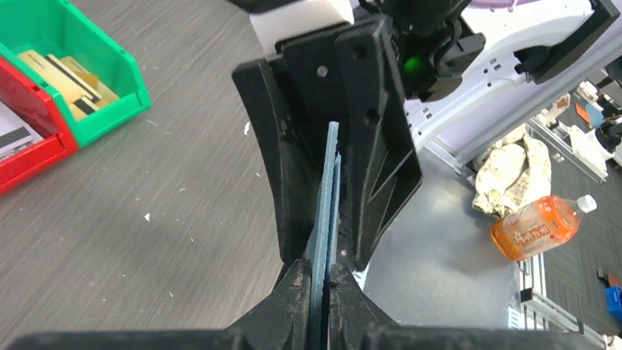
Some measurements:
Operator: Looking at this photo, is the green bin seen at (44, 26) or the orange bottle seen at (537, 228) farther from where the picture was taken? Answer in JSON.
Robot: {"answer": "orange bottle"}
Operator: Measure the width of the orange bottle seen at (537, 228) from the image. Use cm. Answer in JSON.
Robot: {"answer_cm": 9.9}
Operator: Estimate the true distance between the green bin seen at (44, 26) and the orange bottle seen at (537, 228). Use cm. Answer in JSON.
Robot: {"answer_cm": 89.0}
